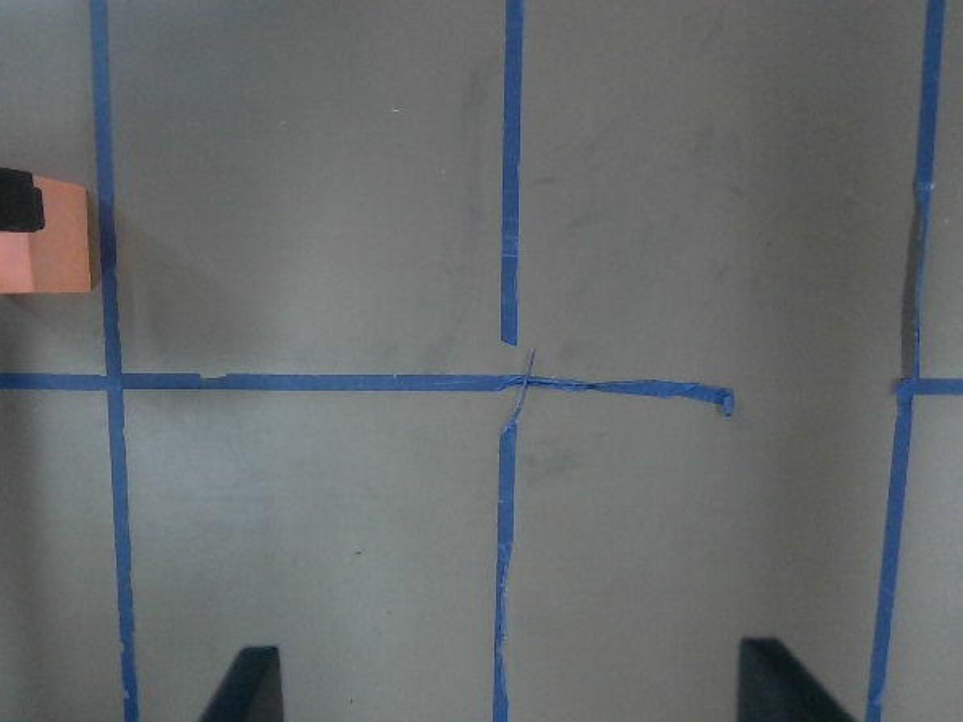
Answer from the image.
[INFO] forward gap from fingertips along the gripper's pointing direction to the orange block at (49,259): 27 cm.
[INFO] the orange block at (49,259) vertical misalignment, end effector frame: Up: 10 cm.
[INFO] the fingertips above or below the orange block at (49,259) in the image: Below.
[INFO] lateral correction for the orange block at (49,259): Left: 24 cm.
